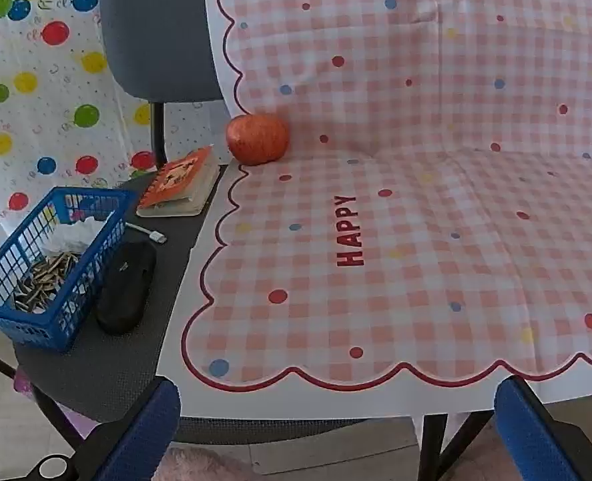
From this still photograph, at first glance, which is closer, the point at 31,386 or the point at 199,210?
the point at 31,386

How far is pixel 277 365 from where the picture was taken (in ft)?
0.92

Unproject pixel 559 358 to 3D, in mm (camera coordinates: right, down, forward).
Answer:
(205, 91, 265)

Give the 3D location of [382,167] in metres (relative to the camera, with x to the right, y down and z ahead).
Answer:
(0.100, -0.086, 0.473)

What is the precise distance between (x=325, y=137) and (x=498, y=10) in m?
0.30

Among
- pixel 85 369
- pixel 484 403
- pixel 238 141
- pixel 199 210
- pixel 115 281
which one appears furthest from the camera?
pixel 238 141

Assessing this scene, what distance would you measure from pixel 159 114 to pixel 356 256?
0.37m

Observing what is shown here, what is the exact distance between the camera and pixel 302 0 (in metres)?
0.44

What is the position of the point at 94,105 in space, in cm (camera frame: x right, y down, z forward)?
(-35.9, -24.2, 63.9)

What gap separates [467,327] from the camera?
284 millimetres

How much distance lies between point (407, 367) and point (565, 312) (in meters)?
0.15

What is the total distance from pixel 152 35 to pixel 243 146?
0.20 meters

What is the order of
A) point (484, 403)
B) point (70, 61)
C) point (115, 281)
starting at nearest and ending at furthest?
1. point (484, 403)
2. point (115, 281)
3. point (70, 61)

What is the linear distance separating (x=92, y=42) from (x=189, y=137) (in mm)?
254

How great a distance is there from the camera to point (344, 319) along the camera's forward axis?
303mm

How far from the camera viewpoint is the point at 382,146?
0.55m

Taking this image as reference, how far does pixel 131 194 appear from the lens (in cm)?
37.4

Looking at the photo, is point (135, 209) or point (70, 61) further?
point (70, 61)

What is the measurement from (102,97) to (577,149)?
779mm

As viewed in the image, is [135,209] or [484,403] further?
[135,209]

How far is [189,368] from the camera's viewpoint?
0.28 meters

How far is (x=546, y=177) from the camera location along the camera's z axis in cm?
46.2

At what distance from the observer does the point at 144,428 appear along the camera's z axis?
0.09m
